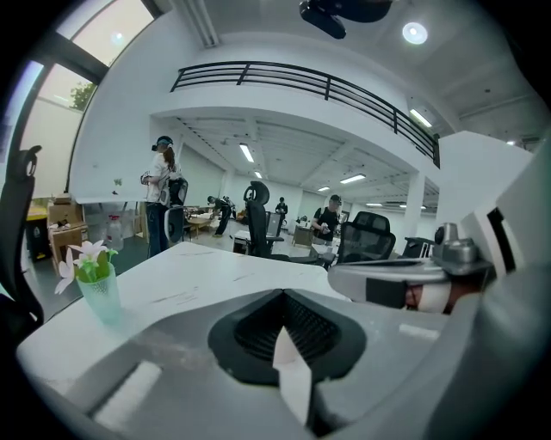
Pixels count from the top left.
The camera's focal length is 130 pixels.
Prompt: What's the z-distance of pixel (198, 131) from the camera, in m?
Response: About 2.689 m

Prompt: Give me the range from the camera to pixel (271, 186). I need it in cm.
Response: About 493.9 cm

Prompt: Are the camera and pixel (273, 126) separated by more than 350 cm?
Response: No

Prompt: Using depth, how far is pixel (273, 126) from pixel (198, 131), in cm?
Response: About 210.5 cm

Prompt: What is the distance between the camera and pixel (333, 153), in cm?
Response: About 269.7 cm

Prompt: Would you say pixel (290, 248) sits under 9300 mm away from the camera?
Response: Yes

